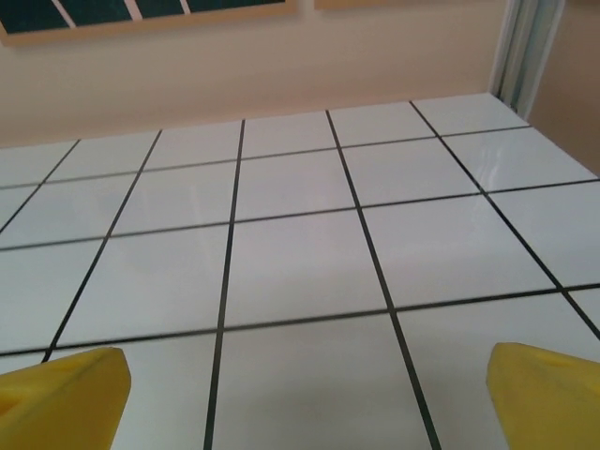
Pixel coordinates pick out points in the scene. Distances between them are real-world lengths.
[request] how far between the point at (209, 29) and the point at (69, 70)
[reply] roughly 17.4 cm
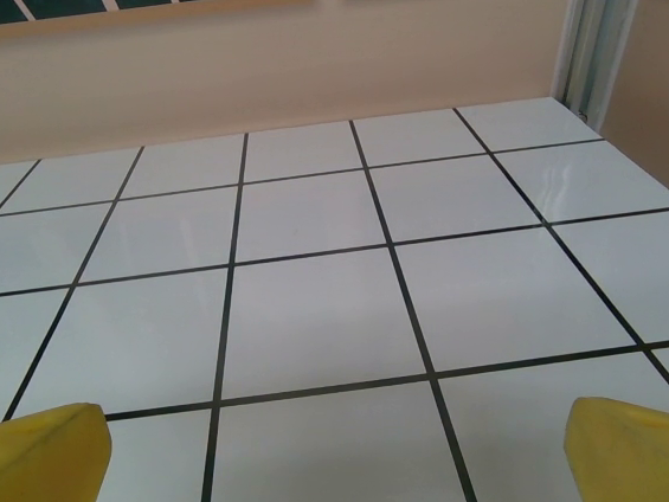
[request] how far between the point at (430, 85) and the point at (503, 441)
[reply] roughly 37.5 cm
